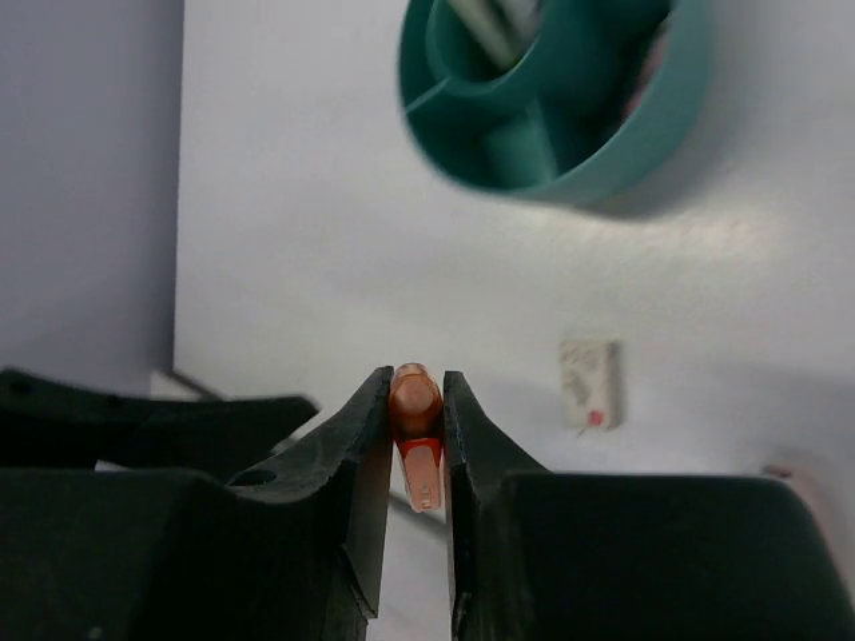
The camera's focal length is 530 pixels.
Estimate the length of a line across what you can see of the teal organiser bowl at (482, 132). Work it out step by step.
Physical size ≈ 15.2 cm
Edge pixels: (401, 102), (700, 102)
Size in the image = 700 − 401 = 299 px
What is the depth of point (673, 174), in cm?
29.2
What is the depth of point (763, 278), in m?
0.268
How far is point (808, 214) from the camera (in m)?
0.254
